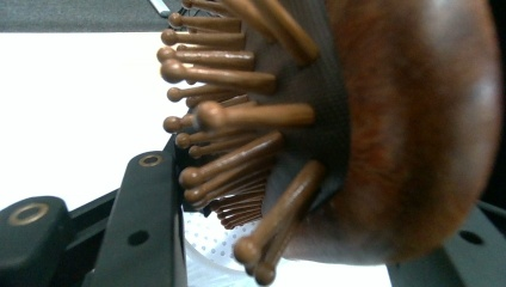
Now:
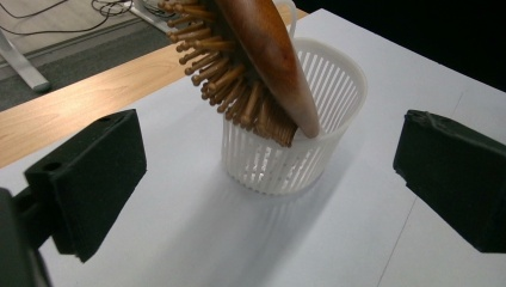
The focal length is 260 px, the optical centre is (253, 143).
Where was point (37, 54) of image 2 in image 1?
out of view
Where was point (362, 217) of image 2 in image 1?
out of view
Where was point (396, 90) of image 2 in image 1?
hidden
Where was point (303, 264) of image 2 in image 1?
out of view
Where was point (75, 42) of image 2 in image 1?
out of view
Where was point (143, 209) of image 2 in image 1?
out of view
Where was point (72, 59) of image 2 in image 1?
out of view
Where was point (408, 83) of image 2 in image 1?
hidden
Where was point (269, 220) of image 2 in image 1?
out of view
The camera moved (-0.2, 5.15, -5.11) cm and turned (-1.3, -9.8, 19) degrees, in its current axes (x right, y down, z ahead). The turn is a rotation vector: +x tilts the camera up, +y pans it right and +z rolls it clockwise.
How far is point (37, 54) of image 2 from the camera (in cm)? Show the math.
Match in image 1: out of view, so can't triangulate
Estimated depth ≈ 132.7 cm
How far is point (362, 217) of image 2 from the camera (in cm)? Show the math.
Match in image 1: out of view, so can't triangulate
Estimated depth ≈ 24.6 cm
